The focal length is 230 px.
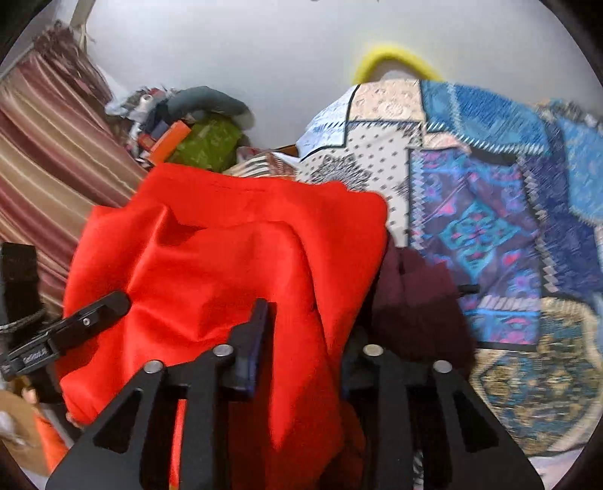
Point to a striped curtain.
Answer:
[45,151]

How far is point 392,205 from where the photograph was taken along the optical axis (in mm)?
267

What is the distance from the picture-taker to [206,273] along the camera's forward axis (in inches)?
5.23

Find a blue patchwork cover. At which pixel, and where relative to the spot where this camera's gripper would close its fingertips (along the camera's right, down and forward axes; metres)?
[490,211], offset (0.224, -0.081, 0.063)

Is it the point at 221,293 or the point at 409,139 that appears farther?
the point at 409,139

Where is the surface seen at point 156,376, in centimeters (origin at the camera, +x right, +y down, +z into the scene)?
(-5.0, 4.5, 6.4)

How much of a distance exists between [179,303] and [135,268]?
46 mm

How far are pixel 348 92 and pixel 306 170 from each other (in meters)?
0.186

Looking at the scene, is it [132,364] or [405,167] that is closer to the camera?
[132,364]

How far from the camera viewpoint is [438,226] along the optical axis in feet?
0.771

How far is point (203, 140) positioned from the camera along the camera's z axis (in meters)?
1.110

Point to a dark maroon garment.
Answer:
(415, 302)

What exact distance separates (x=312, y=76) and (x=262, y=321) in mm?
1188

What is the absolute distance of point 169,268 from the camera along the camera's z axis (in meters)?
0.134

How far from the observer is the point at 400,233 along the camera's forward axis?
25.6 centimetres

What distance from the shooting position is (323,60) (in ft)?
2.615

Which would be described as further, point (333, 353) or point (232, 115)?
point (232, 115)

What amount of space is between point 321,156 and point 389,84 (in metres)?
0.196

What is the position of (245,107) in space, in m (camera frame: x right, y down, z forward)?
(-0.286, -0.847, 1.164)

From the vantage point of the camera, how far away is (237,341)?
0.088 m
